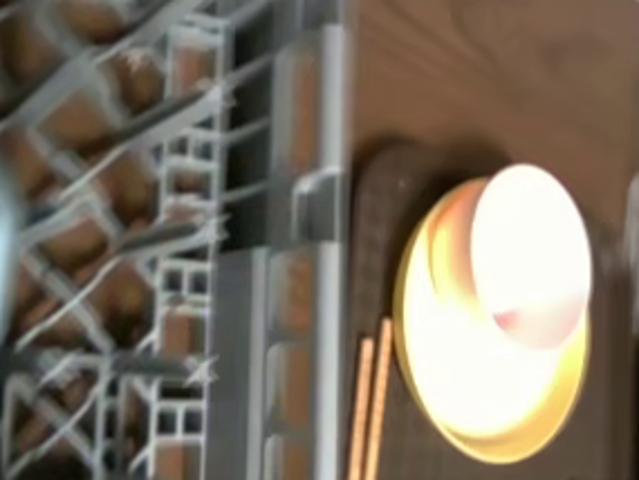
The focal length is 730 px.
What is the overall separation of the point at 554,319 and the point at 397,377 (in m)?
0.121

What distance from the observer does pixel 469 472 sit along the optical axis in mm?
475

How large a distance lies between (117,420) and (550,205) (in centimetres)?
31.1

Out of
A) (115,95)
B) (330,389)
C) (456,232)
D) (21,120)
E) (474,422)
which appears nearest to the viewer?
(330,389)

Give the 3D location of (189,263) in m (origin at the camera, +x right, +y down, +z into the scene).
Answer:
(-0.063, 0.012, 0.354)

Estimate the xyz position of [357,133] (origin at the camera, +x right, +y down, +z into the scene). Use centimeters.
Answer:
(2.3, -6.5, 45.3)

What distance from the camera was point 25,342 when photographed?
1.003ft

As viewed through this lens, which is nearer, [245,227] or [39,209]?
[39,209]

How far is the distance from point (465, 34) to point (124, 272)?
0.314 meters

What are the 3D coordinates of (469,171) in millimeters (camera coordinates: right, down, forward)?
(104, -47, 510)

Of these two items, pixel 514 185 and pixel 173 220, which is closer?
pixel 173 220

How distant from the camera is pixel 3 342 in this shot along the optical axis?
1.002 ft

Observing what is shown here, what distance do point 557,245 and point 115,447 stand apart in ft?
1.065

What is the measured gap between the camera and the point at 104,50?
341 millimetres

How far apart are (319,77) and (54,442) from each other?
0.194 m

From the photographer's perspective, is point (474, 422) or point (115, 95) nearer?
point (115, 95)

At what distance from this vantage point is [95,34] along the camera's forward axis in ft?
1.126

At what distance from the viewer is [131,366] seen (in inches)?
12.40

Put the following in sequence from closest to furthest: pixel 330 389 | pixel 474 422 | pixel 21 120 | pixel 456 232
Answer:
pixel 330 389 → pixel 21 120 → pixel 456 232 → pixel 474 422

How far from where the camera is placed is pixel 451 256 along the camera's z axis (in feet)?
1.460

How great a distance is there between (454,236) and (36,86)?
0.249 m

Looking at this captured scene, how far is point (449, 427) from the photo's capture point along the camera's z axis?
463mm

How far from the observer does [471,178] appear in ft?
1.653
